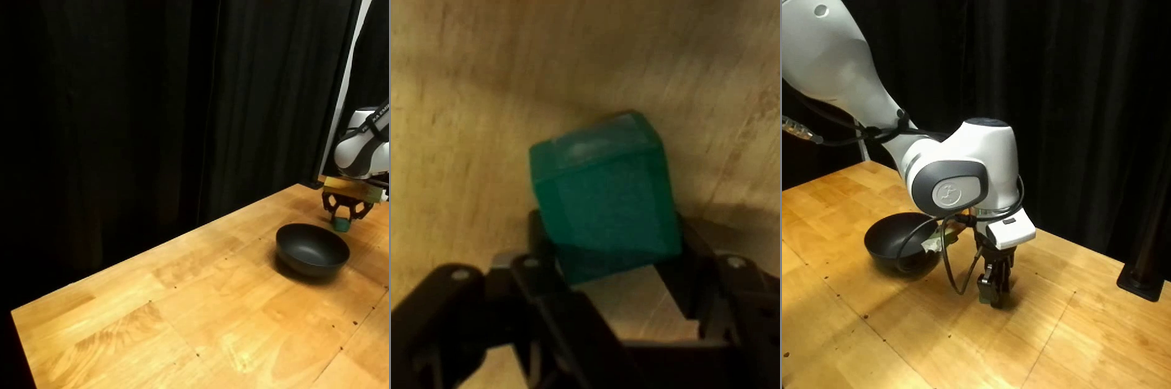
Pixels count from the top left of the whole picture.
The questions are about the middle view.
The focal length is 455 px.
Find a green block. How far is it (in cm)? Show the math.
Pixel: (609, 202)
Edge pixels: (587, 128), (625, 270)
Apparent span = sqrt((625 - 587)^2 + (270 - 128)^2) = 147 px
Actual span ≈ 4.8 cm
Depth = focal length * actual span / apparent span = 455 * 4.8 / 147 = 14.9 cm
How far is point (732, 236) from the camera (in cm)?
18.6
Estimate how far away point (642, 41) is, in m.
0.155
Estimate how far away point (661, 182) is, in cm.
13.6
